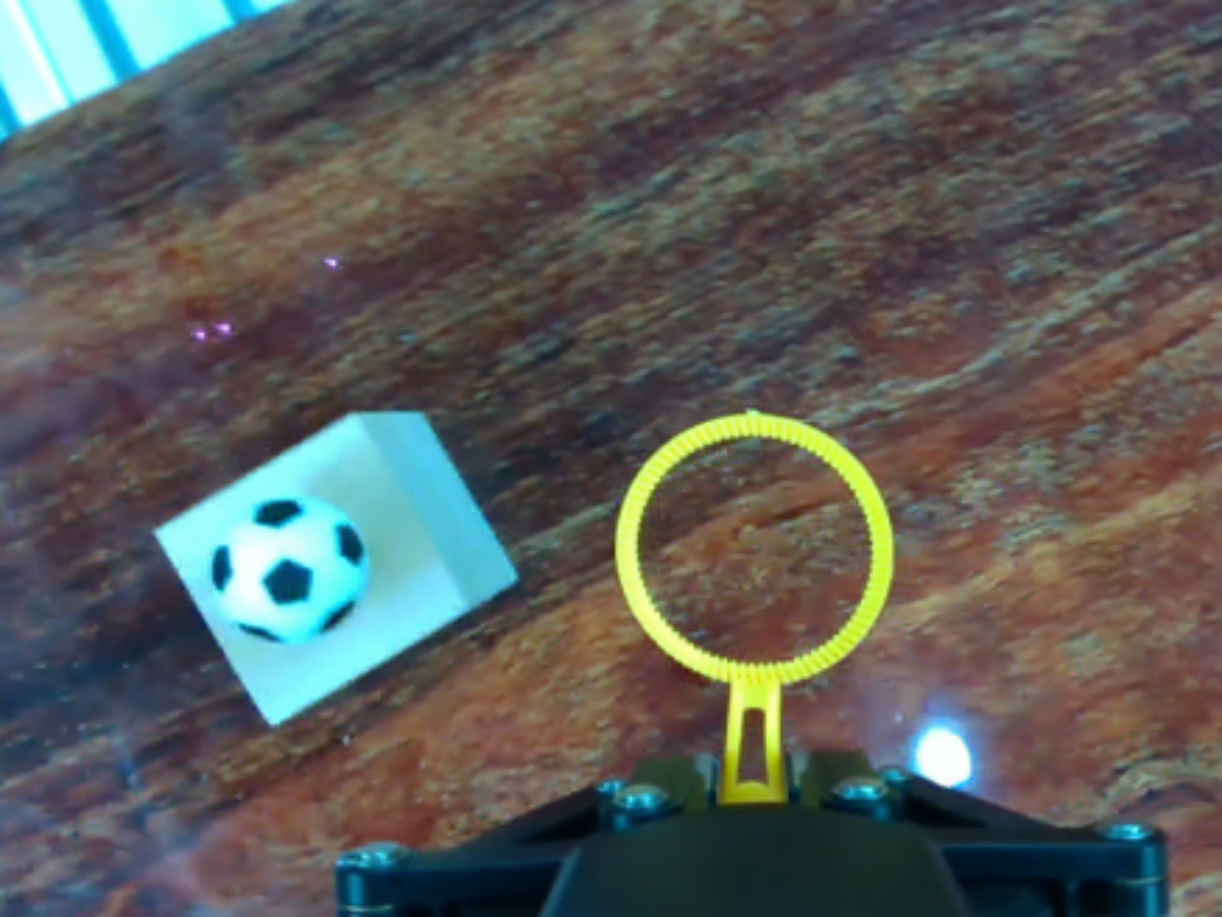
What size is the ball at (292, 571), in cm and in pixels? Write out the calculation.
Actual size ≈ 3.2 cm
Edge pixels: (244, 523), (343, 622)
Apparent size = √((343 - 244)² + (622 - 523)²) = 140 px
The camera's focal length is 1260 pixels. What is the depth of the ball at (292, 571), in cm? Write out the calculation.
Distance from the camera = focal length · actual size / apparent size = 1260 · 3.2 / 140 = 28.8 cm
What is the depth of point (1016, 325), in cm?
38.1
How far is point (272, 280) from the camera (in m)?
0.38
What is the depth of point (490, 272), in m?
0.38
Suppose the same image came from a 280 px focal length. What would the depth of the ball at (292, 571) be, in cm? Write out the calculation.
Distance from the camera = focal length · actual size / apparent size = 280 · 3.2 / 140 = 6.4 cm
